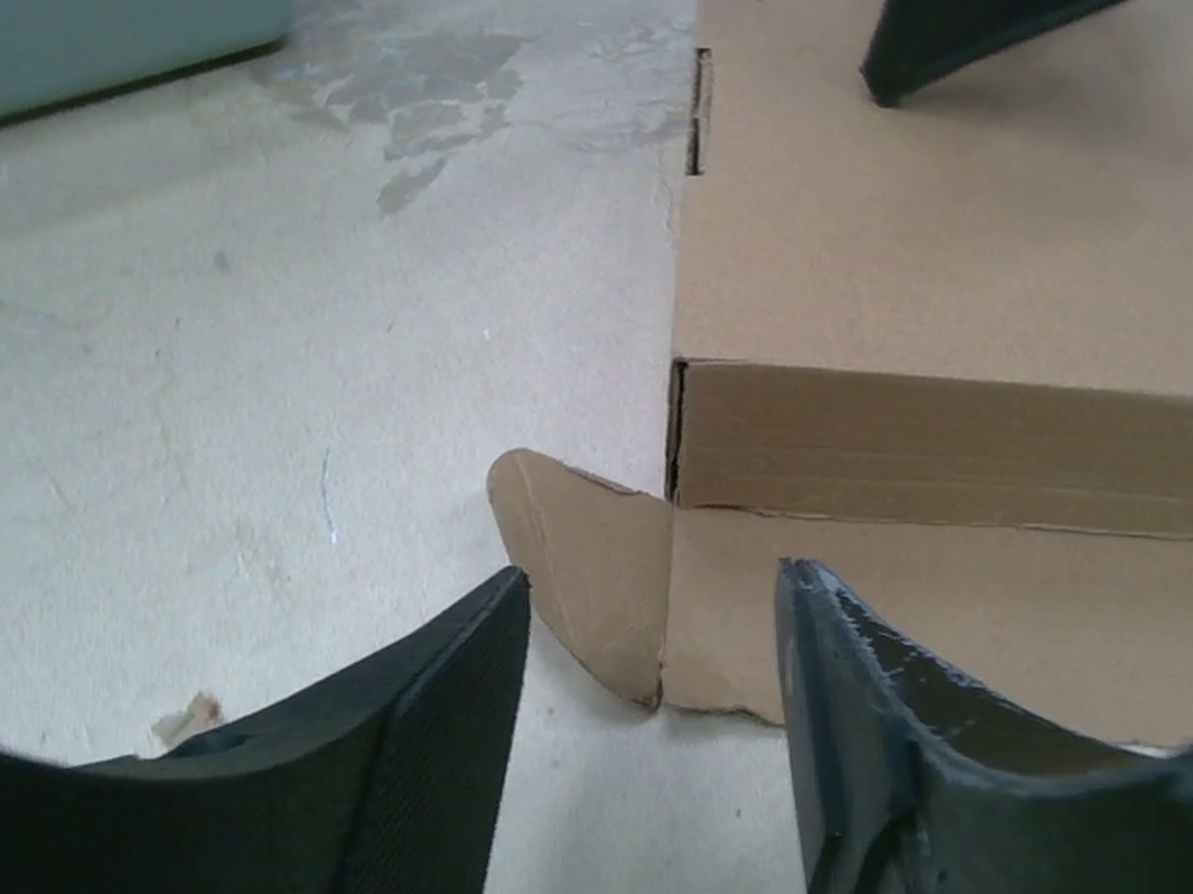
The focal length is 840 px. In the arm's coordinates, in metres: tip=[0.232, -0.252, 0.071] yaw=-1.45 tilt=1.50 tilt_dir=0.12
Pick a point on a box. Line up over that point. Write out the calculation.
Box: at (1095, 329)
Where the gripper would land: (659, 690)
Error right in the image ≈ 0.098 m
Error up in the image ≈ 0.066 m
Image right, in the arm's axes = (cos(yaw), sin(yaw)) = (cos(-1.45), sin(-1.45)) = (0.121, -0.993)
Image up, in the arm's axes = (-sin(yaw), cos(yaw)) = (0.993, 0.121)
Move = error right × image right + error up × image up = 0.098 × (0.121, -0.993) + 0.066 × (0.993, 0.121) = (0.077, -0.089) m
Target = tip + move = (0.232, -0.252) + (0.077, -0.089) = (0.309, -0.341) m
Length of the move = √(0.077² + (-0.089)²) = 0.118 m
Already lined up (within 0.02 m)? 0.118 ≥ 0.02, so no
